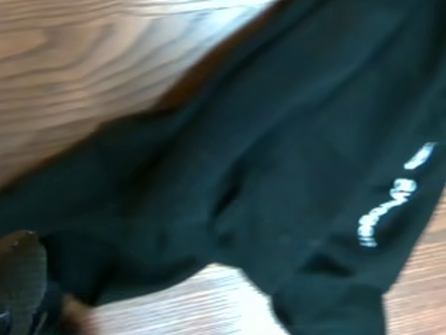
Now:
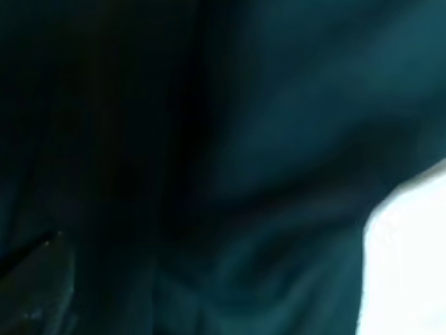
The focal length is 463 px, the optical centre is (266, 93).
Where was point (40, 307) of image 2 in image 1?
on the gripper
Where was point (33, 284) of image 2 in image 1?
on the gripper
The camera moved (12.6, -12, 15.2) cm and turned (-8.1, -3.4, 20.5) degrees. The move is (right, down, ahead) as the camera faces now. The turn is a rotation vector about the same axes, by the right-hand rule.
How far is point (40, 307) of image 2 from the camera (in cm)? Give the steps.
Same point in image 1: it moves with the camera, so can't triangulate
Depth ≈ 8.2 cm
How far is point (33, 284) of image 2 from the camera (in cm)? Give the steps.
Same point in image 1: it moves with the camera, so can't triangulate
Depth ≈ 8.0 cm
